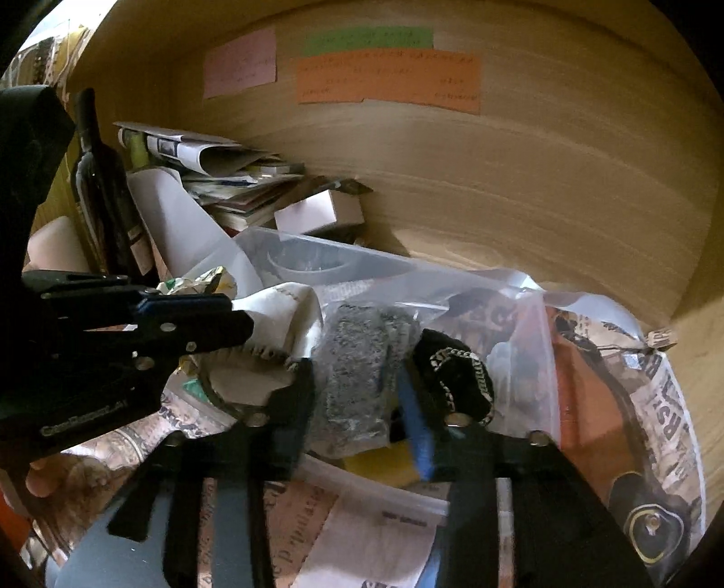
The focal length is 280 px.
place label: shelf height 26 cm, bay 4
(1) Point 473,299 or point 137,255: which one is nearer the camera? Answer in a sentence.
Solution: Checking point 473,299 against point 137,255, the one with less depth is point 473,299.
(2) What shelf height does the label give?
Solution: 26 cm
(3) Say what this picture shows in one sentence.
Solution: A robot gripper is reaching into a clear plastic bin of mixed items in front of a wooden panel with coloured notes on it.
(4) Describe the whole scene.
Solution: A dark gripper reaches toward a clear plastic bin holding a bagged grey item, a white item, a black item with a chain-like pattern and something yellow. Behind the bin are a dark bottle, a pile of papers and a small white box, with paper notes stuck on a wooden panel. The surface under the bin is covered with printed, newspaper-like material.
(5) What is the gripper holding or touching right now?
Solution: The gripper's jaws are on either side of a grey speckled item in a clear plastic bag, but I can't tell whether they are touching it.
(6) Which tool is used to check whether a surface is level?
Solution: A spirit level
